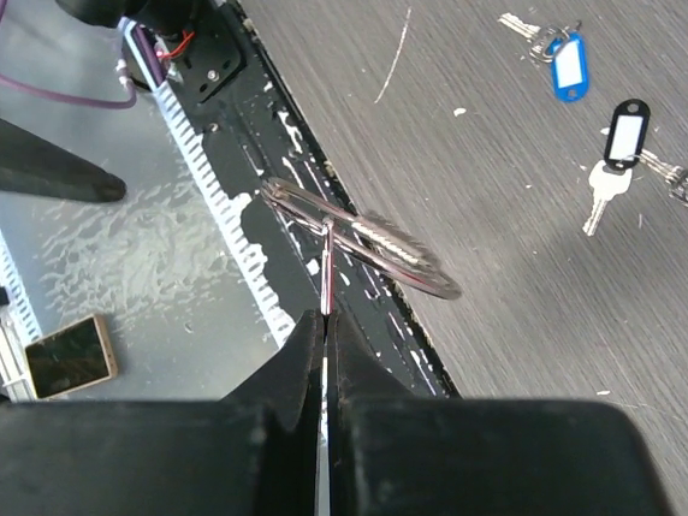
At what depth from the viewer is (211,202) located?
18.98 inches

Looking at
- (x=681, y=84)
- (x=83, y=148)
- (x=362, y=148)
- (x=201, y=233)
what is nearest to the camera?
(x=681, y=84)

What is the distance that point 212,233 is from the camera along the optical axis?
1.587ft

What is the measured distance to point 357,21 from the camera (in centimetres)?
40.5

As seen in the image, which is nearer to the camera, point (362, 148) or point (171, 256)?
point (362, 148)

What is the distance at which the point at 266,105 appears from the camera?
44.9cm

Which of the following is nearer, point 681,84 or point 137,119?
point 681,84

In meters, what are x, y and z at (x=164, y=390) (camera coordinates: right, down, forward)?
(-0.203, 0.149, 0.525)

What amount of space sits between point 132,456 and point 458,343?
373 millimetres

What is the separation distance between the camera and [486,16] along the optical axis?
36.0 centimetres

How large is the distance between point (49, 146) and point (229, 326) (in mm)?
359

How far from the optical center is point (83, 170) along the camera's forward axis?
0.436 ft

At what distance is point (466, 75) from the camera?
0.37 meters

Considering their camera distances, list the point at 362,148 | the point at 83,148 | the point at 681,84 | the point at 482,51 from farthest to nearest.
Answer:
the point at 83,148
the point at 362,148
the point at 482,51
the point at 681,84

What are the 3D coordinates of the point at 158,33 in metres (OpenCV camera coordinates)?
(-0.185, -0.224, 0.464)

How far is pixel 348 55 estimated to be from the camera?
41.0cm

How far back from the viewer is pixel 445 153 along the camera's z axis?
0.38 m

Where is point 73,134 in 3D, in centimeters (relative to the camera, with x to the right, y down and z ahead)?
(-33.2, -15.2, 56.9)

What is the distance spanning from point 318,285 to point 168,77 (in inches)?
10.91

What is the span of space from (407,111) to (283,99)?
0.12 meters

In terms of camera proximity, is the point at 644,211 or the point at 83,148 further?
the point at 83,148

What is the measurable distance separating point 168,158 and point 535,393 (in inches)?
16.55

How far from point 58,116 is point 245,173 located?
306mm
